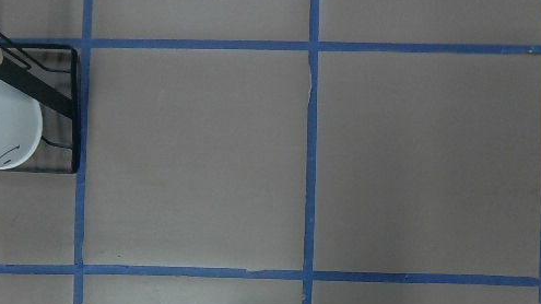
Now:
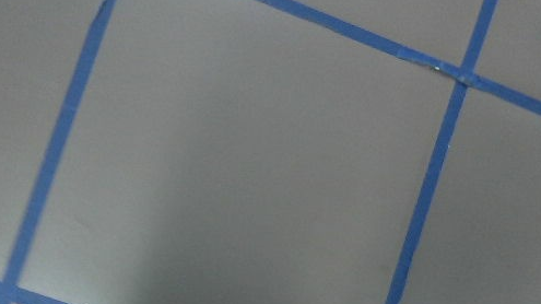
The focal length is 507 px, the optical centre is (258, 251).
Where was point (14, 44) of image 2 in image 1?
[266, 130]
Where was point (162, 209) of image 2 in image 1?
[382, 199]
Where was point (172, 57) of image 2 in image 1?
[359, 105]
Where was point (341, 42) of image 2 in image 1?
[461, 57]
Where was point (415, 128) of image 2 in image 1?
[527, 95]
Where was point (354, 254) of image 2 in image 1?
[511, 189]
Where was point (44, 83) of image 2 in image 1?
[290, 147]
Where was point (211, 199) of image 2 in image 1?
[410, 183]
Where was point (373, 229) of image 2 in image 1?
[519, 169]
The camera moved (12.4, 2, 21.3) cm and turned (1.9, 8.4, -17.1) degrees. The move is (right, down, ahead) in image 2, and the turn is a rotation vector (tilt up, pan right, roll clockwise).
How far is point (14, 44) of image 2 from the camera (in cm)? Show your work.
Same point in image 1: (266, 130)
Lens distortion: small
Corrected for the turn = (266, 130) rotated by (-1.9, -8.4, 17.1) degrees = (225, 144)
Disparity in x = 225 - 14 = 211 px
Pixels from centre = 225 - 258 = -33 px
Depth = (focal length * move right - pixels from centre * move ahead) / disparity = (507 * 12.4 - (-33) * 21.3) / 211 = (6286.8 - (-702.9)) / 211 = 6989.7 / 211 = 33.1 cm
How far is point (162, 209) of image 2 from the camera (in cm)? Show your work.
Same point in image 1: (382, 199)
Lens distortion: small
Corrected for the turn = (382, 199) rotated by (-1.9, -8.4, 17.1) degrees = (313, 244)
Disparity in x = 313 - 162 = 151 px
Pixels from centre = 313 - 258 = 55 px
Depth = (focal length * move right - pixels from centre * move ahead) / disparity = (507 * 12.4 - 55 * 21.3) / 151 = (6286.8 - 1171.5) / 151 = 5115.3 / 151 = 33.9 cm
